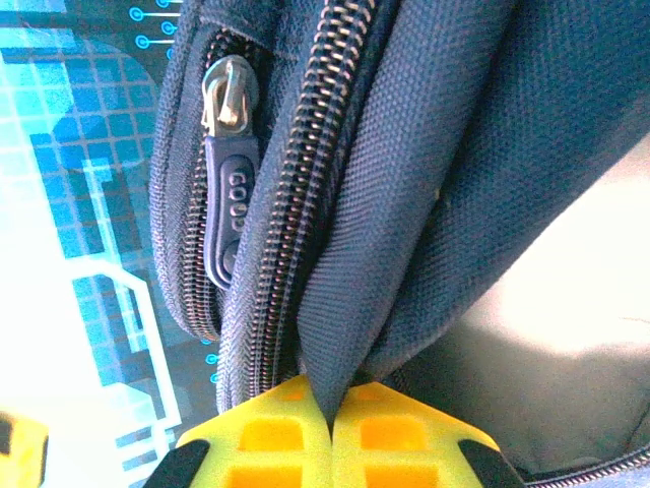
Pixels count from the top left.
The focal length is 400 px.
Operator: i need the depth for the spot at (95,463)
Robot: 0.610 m.
Operator: Give me the range from the camera to the spot at (119,267).
Robot: 0.597 m.
Operator: I want to know how far the spot at (59,74) is from the camera.
Robot: 0.535 m.
Operator: The spot at (113,57) — depth?
Robot: 0.559 m.
Operator: Looking at this photo, what's the depth of the spot at (242,328)?
Robot: 0.075 m.
Operator: How far into the scene is the spot at (420,337), counting from the camera?
Robot: 0.064 m.
